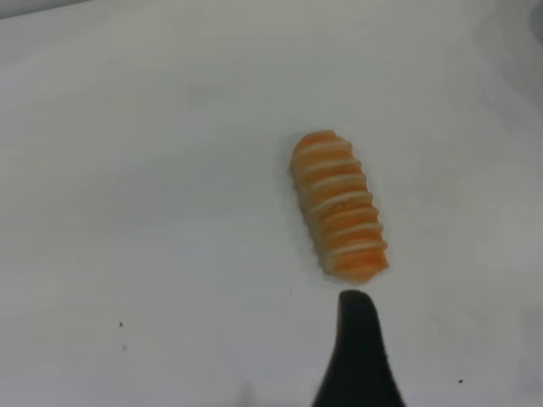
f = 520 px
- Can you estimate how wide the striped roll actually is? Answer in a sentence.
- To grasp the striped roll, the gripper must open about 6.5cm.
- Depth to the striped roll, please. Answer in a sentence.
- From the look of it, the striped roll is 45.1cm from the camera.
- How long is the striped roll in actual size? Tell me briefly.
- Lengthwise, the striped roll comes in at around 14.6cm.
